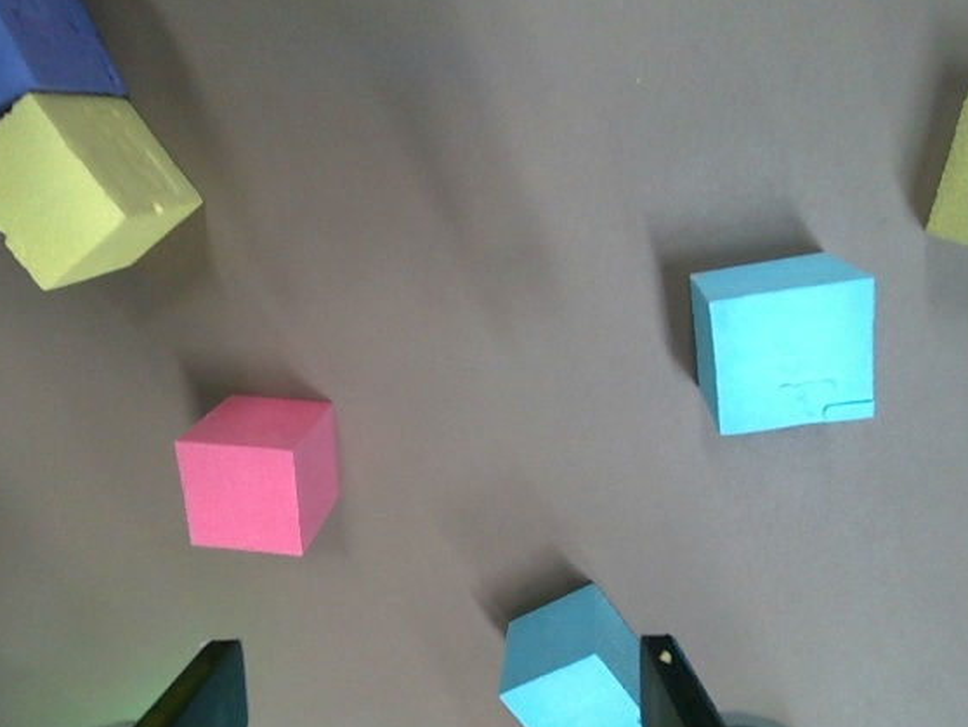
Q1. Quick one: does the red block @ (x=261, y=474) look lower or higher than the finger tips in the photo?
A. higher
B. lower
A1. A

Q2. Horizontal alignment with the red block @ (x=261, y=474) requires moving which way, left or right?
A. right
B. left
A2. B

